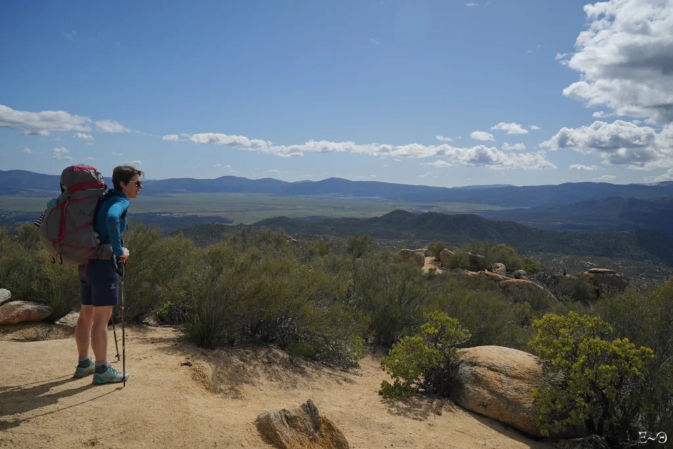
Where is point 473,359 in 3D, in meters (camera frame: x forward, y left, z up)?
(5.91, -1.97, -1.94)

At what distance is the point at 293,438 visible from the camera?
143 inches

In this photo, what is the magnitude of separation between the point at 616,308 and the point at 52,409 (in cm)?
763

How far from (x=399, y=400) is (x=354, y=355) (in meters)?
1.54

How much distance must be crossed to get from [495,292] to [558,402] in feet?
25.7

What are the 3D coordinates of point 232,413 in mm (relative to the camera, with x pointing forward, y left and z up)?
(4055, 1028, -1862)

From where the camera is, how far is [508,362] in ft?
18.5

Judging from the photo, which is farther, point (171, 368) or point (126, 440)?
point (171, 368)

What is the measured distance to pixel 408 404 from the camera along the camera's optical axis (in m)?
5.46

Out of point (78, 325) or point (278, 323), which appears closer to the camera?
point (78, 325)

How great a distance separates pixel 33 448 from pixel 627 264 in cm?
4529

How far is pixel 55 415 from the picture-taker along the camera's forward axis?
3.52 metres

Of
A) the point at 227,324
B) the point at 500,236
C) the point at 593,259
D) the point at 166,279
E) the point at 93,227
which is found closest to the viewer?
the point at 93,227

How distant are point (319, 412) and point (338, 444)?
333 mm

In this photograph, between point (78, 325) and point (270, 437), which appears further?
point (78, 325)

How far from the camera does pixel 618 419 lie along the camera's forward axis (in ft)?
15.5

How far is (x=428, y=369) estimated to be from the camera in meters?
5.93

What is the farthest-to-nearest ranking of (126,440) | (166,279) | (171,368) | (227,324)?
1. (166,279)
2. (227,324)
3. (171,368)
4. (126,440)

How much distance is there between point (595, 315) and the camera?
7.99 metres

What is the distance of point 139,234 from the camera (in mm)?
7902

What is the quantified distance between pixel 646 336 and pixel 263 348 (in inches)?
213

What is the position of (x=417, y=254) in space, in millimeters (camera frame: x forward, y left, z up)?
(21234, -4195, -1563)

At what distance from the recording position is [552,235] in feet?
207
